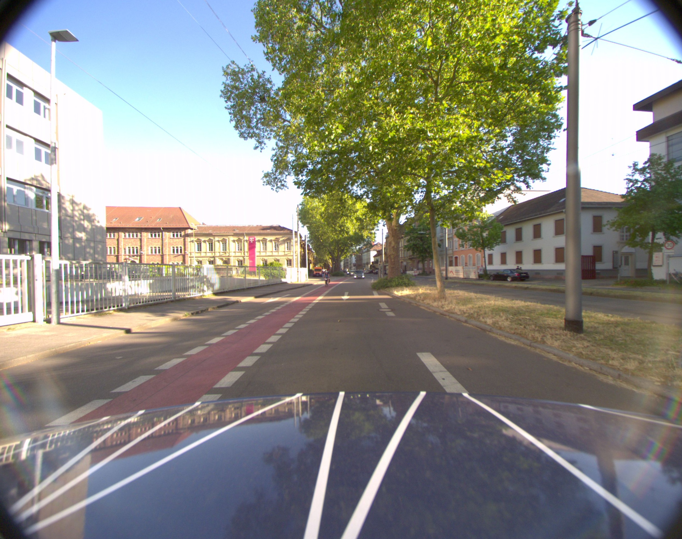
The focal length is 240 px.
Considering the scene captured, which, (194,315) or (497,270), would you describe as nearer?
(194,315)

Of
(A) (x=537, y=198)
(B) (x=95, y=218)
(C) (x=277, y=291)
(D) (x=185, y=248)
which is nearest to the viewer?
(C) (x=277, y=291)

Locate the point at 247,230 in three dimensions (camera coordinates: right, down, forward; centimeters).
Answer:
(-2181, -950, 5533)

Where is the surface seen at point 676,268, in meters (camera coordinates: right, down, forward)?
(26.20, -0.27, 18.78)

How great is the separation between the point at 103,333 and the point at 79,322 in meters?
2.24

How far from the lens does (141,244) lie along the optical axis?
5247 cm

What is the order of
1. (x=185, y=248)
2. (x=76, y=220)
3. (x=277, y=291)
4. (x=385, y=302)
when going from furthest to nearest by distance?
(x=185, y=248) → (x=76, y=220) → (x=277, y=291) → (x=385, y=302)

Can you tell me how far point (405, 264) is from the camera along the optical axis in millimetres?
79047

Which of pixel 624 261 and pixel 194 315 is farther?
pixel 624 261

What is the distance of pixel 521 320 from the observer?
6.45m

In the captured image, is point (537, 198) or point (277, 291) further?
point (537, 198)

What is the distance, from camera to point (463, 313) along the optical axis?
24.6ft

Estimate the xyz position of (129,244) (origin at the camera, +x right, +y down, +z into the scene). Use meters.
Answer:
(-46.50, -6.02, 52.21)

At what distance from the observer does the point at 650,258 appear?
17145mm

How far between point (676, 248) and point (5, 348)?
3662 cm

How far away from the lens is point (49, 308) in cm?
720

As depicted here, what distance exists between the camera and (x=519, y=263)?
33433 mm

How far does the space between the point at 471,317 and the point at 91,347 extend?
9963mm

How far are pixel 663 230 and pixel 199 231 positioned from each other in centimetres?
6549

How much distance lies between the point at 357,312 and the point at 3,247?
32.0 meters

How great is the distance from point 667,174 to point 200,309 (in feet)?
97.2

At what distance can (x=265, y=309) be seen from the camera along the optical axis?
36.3 ft

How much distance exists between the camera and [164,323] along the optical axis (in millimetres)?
8159
